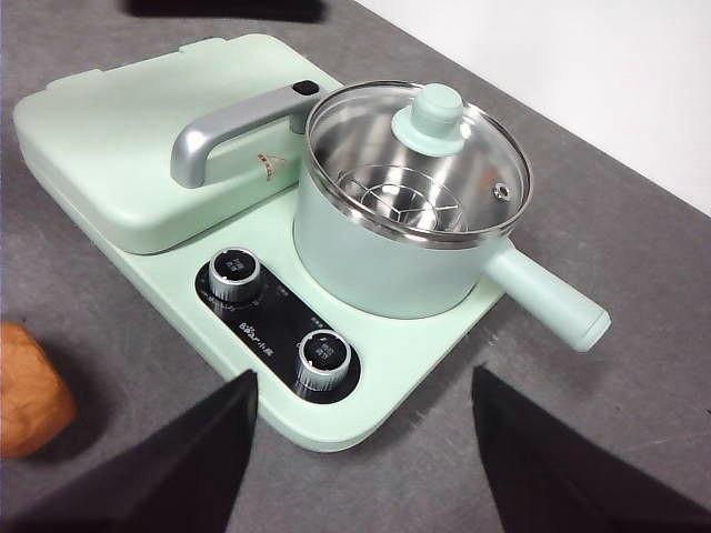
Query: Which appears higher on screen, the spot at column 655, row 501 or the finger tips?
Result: The finger tips.
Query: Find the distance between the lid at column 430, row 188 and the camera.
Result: Around 382 mm.
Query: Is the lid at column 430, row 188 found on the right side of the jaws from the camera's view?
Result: Yes
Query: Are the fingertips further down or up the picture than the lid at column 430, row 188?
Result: Down.
